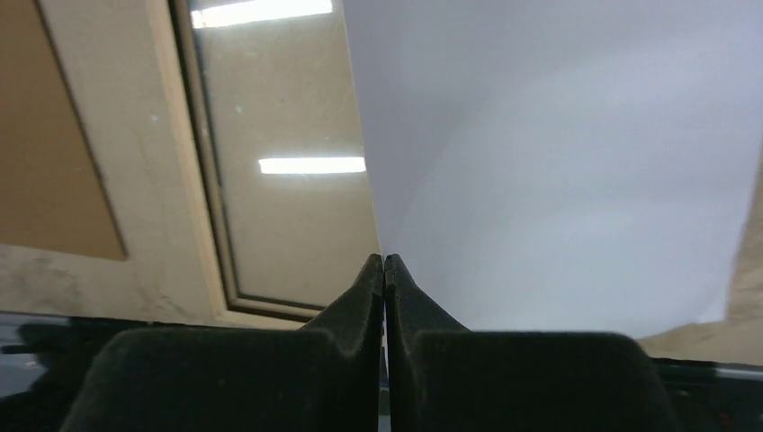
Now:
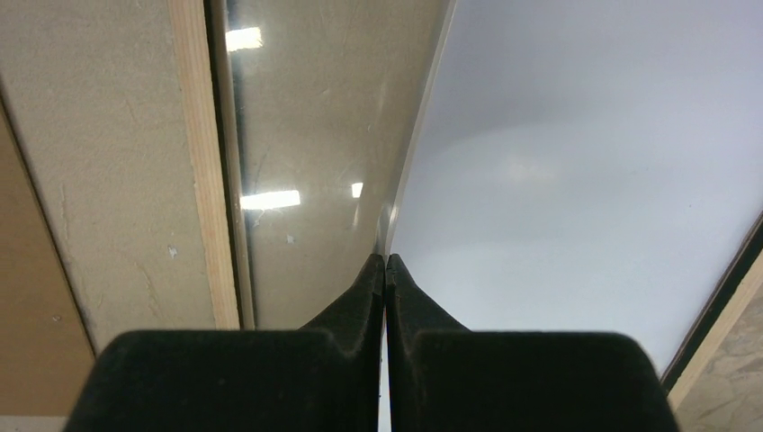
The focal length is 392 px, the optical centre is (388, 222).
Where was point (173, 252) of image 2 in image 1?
[155, 118]
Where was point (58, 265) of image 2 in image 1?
[79, 126]
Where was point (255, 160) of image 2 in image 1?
[205, 37]
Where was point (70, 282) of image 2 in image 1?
[88, 141]
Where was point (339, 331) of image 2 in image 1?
on the gripper
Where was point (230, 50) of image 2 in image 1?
out of view
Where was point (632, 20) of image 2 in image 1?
out of view
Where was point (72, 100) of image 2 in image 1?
out of view
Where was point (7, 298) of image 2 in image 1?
[49, 152]
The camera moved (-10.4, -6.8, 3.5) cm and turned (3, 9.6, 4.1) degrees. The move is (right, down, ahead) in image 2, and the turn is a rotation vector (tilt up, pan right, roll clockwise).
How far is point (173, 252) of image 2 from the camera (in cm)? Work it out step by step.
Same point in image 1: (155, 118)
Lens distortion: small
Without the rotation = (155, 118) rotated by (-3, -9.6, -4.1) degrees = (52, 149)
Disparity in x = 52 - 173 = -121 px
Pixels from centre = 52 - 388 = -336 px
Depth = (focal length * move right - pixels from centre * move ahead) / disparity = (392 * (-10.4) - (-336) * 3.5) / (-121) = (-4076.8 - (-1176)) / (-121) = -2900.8 / (-121) = 24.0 cm
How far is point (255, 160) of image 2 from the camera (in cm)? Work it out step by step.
Same point in image 1: (205, 37)
Lens distortion: small
Without the rotation = (205, 37) rotated by (-3, -9.6, -4.1) degrees = (109, 61)
Disparity in x = 109 - 255 = -146 px
Pixels from centre = 109 - 388 = -279 px
Depth = (focal length * move right - pixels from centre * move ahead) / disparity = (392 * (-10.4) - (-279) * 3.5) / (-146) = (-4076.8 - (-976.5)) / (-146) = -3100.3 / (-146) = 21.2 cm
